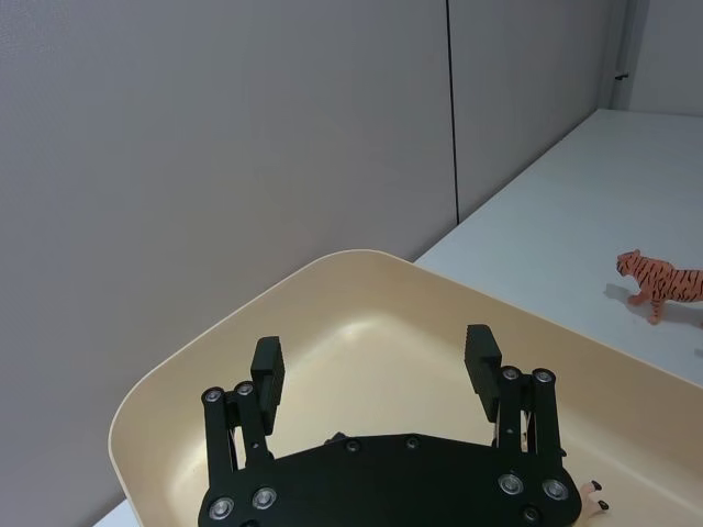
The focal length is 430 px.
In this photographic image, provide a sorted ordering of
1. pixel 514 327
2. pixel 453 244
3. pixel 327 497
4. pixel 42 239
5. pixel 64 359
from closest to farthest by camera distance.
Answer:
1. pixel 327 497
2. pixel 42 239
3. pixel 64 359
4. pixel 514 327
5. pixel 453 244

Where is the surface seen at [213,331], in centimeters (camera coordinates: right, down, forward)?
(-9.6, 4.6, 30.4)

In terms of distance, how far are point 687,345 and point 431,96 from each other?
12.51 inches

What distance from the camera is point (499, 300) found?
30.5cm

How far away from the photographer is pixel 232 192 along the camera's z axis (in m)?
0.29

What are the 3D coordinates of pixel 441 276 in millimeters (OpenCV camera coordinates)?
(70, 8, 338)

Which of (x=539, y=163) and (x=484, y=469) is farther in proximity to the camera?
(x=539, y=163)

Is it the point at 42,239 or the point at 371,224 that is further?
the point at 371,224

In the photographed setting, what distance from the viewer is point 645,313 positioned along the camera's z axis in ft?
1.28

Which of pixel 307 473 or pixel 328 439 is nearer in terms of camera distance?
pixel 307 473

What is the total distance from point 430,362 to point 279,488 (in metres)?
0.27

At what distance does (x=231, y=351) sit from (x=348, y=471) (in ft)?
0.76

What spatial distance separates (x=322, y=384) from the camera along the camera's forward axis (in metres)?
0.35

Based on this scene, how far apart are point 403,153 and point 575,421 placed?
0.27 m

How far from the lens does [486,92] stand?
0.52m

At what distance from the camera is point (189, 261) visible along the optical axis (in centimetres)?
28.9

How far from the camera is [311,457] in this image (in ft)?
0.39

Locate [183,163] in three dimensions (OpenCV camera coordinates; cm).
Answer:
(-10.0, -6.2, 25.9)

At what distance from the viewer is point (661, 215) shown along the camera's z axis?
51.9cm

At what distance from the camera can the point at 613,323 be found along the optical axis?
15.16 inches

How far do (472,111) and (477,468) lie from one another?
1.548 ft

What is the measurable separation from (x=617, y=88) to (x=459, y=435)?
832 mm

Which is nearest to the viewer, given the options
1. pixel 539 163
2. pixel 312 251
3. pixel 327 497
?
pixel 327 497
